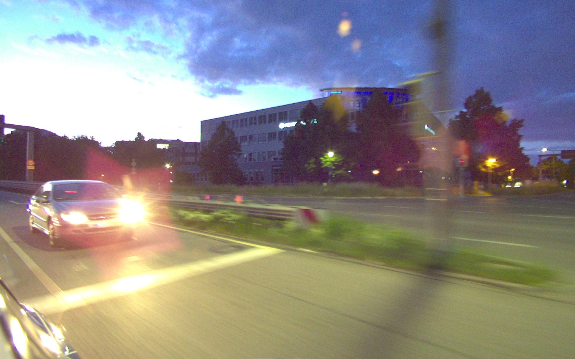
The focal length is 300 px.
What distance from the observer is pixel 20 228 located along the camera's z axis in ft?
30.3

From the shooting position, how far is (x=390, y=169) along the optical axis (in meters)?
37.5

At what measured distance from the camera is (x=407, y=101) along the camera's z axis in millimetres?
5457

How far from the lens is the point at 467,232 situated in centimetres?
824

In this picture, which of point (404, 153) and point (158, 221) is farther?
point (404, 153)

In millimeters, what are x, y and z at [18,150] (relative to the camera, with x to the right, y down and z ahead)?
(-59095, -5969, 66611)

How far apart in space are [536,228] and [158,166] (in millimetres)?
57760

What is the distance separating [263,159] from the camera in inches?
2376

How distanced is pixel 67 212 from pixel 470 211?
48.8 ft

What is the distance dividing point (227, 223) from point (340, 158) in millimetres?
24712

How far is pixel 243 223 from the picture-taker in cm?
855

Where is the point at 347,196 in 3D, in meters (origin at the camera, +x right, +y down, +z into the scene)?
(4.74, 1.30, 22.10)

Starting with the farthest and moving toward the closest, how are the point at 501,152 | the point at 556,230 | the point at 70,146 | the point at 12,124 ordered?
the point at 70,146, the point at 501,152, the point at 12,124, the point at 556,230

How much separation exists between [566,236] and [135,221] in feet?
35.3

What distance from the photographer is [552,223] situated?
997 cm

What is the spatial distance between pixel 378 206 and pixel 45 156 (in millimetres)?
64688

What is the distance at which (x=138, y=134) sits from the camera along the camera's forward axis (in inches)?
2820

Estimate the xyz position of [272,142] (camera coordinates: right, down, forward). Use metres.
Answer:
(-2.09, -6.88, 59.06)

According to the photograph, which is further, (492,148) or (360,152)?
(492,148)

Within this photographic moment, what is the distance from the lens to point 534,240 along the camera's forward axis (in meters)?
7.01

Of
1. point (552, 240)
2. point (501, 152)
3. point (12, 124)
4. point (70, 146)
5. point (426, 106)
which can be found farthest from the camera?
point (70, 146)

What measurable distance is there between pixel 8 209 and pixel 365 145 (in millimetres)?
30978
